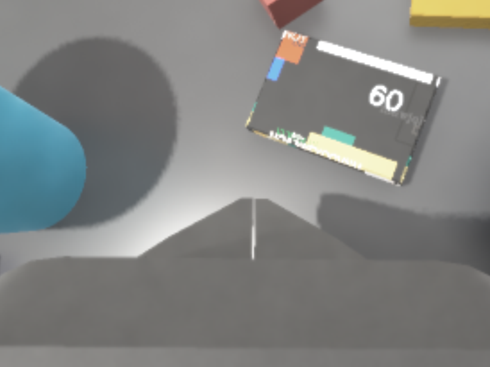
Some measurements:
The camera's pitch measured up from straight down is 17 degrees.
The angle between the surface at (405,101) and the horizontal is 0 degrees.
